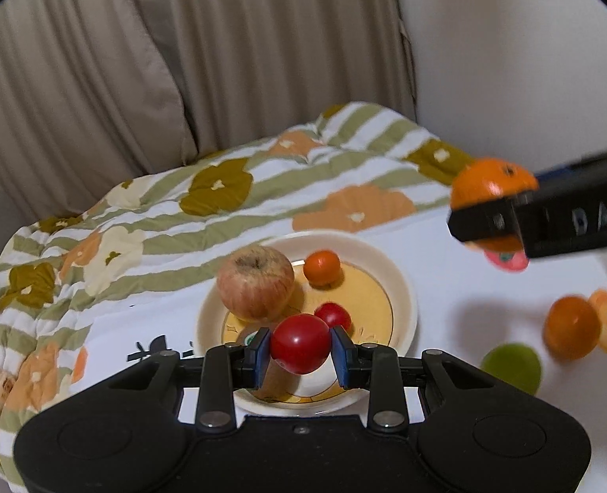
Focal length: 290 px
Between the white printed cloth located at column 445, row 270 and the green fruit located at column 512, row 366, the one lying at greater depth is the white printed cloth.
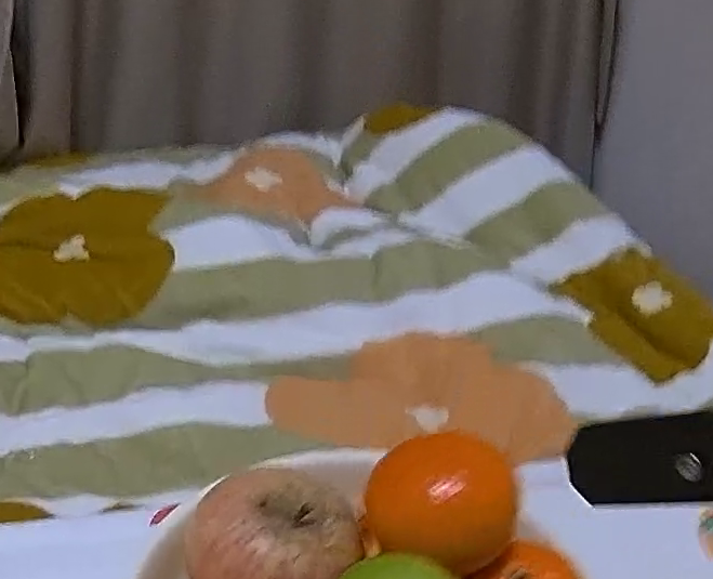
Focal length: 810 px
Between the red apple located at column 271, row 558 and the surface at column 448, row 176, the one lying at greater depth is the surface at column 448, row 176.
